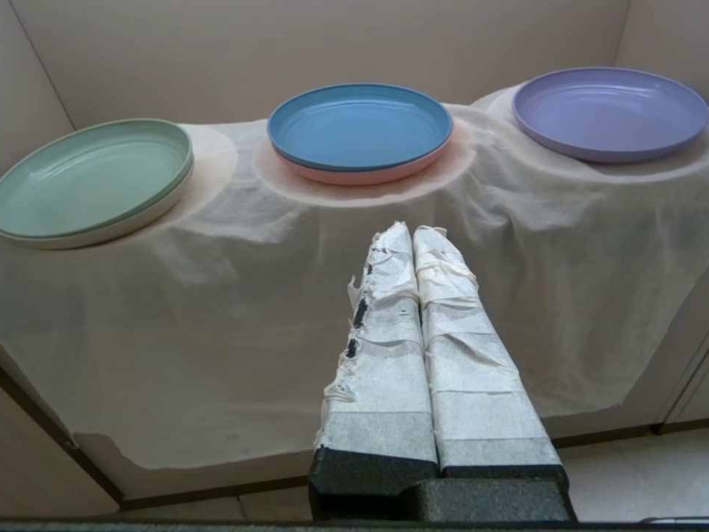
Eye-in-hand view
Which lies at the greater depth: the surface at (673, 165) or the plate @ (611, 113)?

plate @ (611, 113)

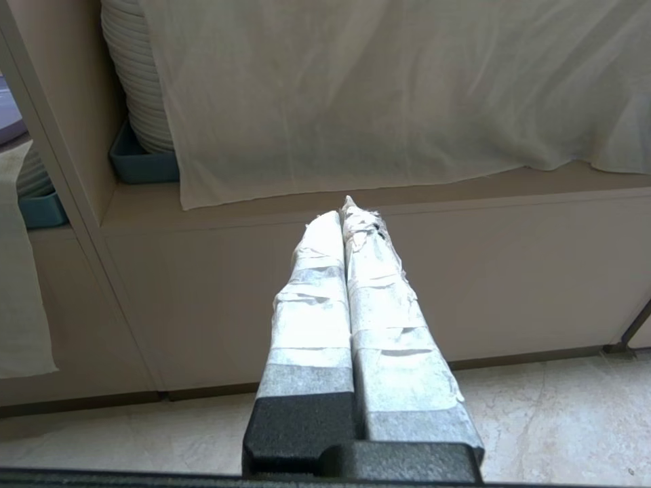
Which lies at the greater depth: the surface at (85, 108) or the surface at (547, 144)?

surface at (547, 144)

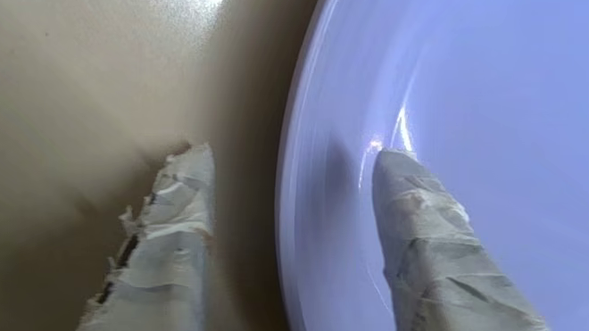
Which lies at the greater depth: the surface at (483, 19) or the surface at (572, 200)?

surface at (572, 200)

